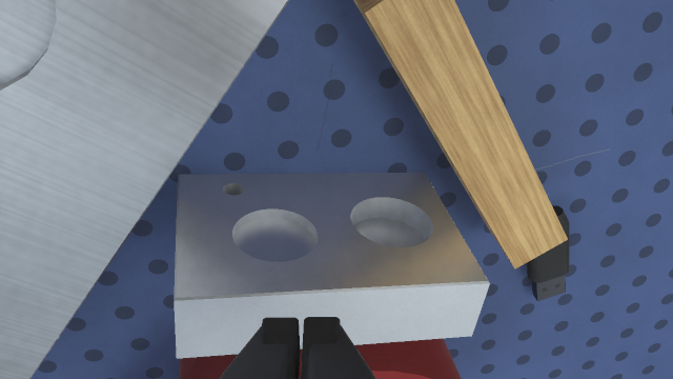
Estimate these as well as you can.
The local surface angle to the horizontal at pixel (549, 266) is 0°.
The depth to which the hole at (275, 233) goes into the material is 0.003 metres.
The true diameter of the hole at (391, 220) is 0.024 metres.
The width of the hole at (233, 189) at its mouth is 0.006 metres.
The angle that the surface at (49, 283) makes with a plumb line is 90°.
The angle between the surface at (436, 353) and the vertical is 1°.
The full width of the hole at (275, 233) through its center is 0.023 metres.
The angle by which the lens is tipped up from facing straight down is 36°.
